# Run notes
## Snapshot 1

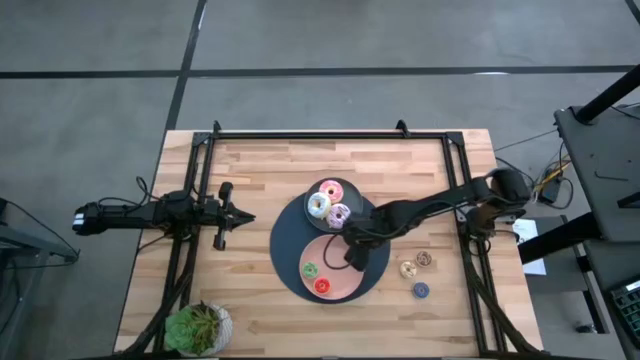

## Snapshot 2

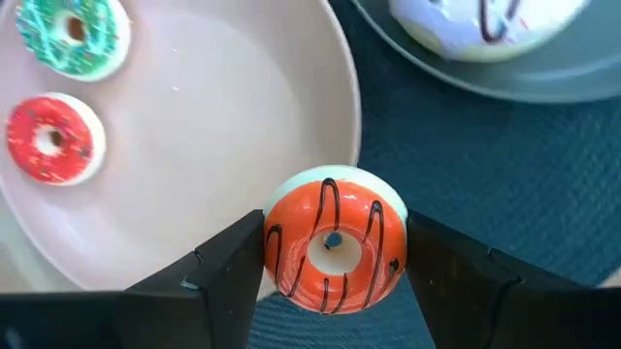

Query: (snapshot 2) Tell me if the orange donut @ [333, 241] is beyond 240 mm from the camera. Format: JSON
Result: {"value": false}
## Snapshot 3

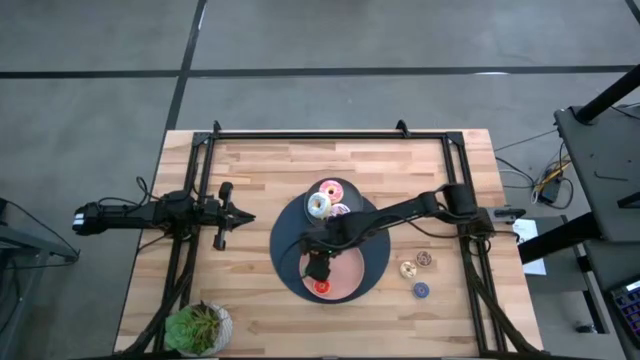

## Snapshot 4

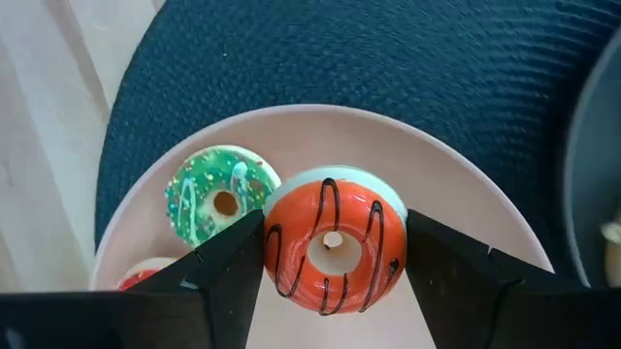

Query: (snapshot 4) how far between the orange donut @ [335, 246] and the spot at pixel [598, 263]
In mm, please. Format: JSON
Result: {"value_mm": 105}
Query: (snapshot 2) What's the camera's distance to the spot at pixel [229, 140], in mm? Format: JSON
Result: {"value_mm": 168}
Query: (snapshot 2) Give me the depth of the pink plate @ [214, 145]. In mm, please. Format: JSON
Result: {"value_mm": 170}
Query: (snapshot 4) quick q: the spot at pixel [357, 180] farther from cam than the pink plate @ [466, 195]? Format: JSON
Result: {"value": false}
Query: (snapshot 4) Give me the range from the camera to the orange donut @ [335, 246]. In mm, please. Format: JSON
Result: {"value_mm": 100}
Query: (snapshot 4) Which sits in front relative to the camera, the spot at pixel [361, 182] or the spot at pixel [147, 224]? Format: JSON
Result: {"value": "spot at pixel [361, 182]"}
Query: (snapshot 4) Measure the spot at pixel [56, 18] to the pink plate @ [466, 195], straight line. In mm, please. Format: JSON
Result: {"value_mm": 221}
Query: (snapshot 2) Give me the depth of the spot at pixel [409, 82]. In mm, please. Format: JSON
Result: {"value_mm": 155}
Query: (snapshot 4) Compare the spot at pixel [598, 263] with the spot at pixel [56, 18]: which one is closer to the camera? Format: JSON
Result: {"value": "spot at pixel [598, 263]"}
